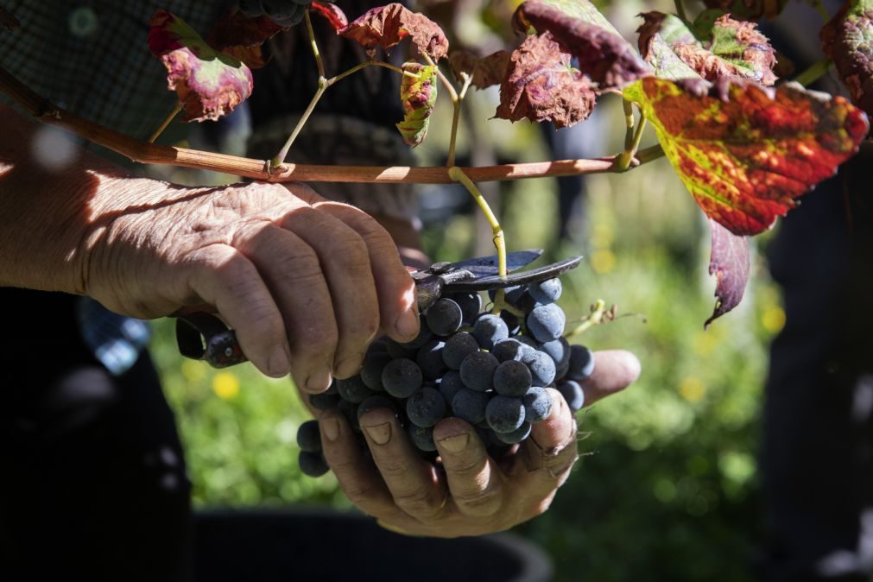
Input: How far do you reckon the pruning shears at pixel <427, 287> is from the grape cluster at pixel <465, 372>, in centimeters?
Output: 4.5 centimeters
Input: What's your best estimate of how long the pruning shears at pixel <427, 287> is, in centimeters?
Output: 18.7 centimeters
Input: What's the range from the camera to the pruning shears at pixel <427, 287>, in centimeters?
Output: 63.7 centimeters
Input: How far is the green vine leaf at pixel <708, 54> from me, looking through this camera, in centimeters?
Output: 61.9 centimeters
